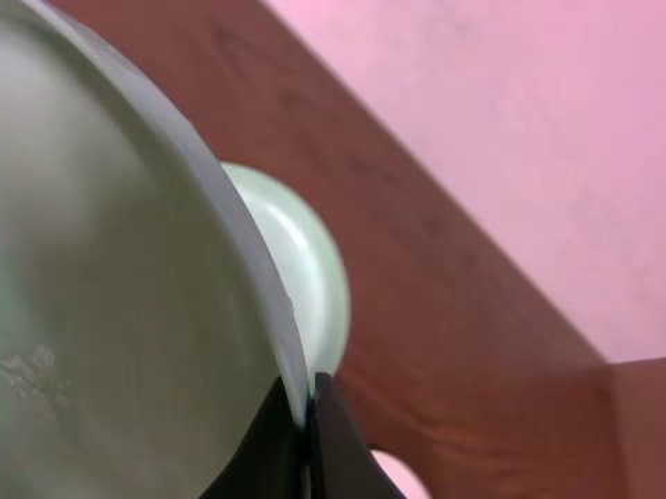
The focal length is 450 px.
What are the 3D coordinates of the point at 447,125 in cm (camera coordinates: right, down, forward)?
(13.8, -15.2, 56.1)

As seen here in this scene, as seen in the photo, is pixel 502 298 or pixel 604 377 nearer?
pixel 502 298

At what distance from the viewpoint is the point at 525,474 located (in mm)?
556

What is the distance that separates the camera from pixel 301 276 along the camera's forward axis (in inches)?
13.61

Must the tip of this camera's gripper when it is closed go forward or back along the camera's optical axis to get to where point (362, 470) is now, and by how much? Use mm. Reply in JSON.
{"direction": "back", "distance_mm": 36}

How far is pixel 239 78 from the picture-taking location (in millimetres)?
429

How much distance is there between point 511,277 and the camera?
71.9 cm

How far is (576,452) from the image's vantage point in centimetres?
67.6

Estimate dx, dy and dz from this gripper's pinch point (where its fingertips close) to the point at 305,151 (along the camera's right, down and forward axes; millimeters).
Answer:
(-21, -136, 370)

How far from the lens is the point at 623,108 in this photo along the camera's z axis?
1.657 ft

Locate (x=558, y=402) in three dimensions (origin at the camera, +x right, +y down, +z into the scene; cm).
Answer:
(32.9, 22.5, 68.7)

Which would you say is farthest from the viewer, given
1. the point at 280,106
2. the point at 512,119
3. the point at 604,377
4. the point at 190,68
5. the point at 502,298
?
the point at 604,377

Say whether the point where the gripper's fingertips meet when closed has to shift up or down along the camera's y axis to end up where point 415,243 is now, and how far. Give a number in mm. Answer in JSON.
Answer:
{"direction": "up", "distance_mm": 42}

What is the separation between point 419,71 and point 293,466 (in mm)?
518

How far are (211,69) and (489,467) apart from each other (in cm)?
50.7

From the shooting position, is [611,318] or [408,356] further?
[611,318]

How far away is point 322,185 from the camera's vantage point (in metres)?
0.465

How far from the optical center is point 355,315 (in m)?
0.437

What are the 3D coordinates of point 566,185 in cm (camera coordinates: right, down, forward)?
(29.5, -8.2, 59.5)

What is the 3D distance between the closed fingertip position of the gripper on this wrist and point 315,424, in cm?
2.6

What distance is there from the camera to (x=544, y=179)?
1.954 feet

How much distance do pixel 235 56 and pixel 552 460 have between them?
636mm

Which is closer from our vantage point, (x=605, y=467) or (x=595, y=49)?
(x=595, y=49)

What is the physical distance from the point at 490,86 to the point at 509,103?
0.103 feet

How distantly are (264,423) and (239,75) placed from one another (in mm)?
418

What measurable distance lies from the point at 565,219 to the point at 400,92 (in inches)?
11.66

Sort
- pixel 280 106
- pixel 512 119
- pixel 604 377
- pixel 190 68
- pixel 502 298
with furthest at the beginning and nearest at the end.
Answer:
pixel 604 377 → pixel 502 298 → pixel 512 119 → pixel 280 106 → pixel 190 68
